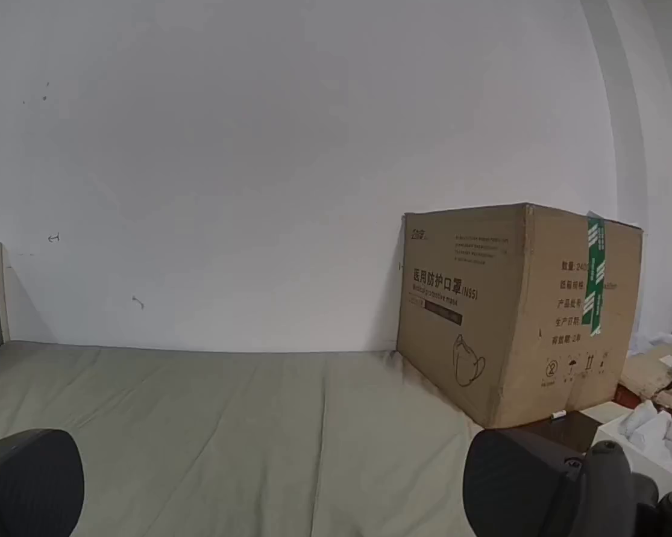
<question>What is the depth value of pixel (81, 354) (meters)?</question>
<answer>0.873 m.</answer>
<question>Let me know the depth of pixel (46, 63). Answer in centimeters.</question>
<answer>81.7 cm.</answer>
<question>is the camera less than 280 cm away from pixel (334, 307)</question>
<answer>Yes.</answer>
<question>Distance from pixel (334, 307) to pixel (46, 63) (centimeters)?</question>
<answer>146.5 cm.</answer>
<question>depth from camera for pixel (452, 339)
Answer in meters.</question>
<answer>0.888 m.</answer>
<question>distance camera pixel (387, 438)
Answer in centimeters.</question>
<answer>64.6 cm.</answer>
